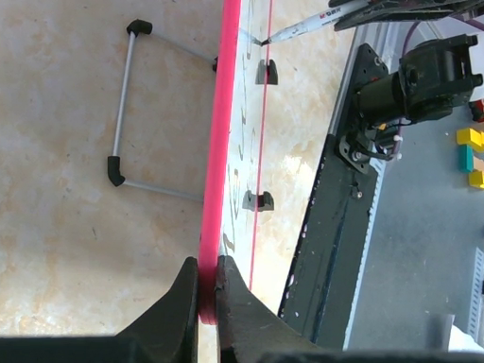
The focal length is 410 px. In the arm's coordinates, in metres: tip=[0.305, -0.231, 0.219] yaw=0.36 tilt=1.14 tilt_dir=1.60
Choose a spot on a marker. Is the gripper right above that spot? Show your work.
Marker: pixel (327, 17)
Going straight down, the gripper lands at: (58, 274)
Gap right in the picture: about 0.138 m
Gap up in the picture: about 0.185 m
Picture right, in the arm's axes = (cos(yaw), sin(yaw)) = (cos(0.36), sin(0.36)) = (0.936, 0.352)
Picture up, in the arm's axes = (-sin(yaw), cos(yaw)) = (-0.352, 0.936)
Move = gap right * picture right + gap up * picture up = 0.138 * (0.936, 0.352) + 0.185 * (-0.352, 0.936) = (0.064, 0.222) m
New position = tip + move = (0.305, -0.231) + (0.064, 0.222) = (0.369, -0.009) m
Distance to move = sqrt(0.064^2 + 0.222^2) = 0.231 m
Lined up (within 0.02 m)? 0.231 >= 0.02, so no
